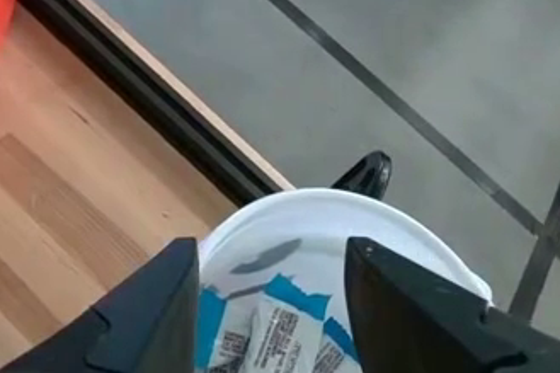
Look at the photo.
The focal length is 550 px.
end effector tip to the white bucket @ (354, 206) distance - 13 cm
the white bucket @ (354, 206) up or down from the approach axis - down
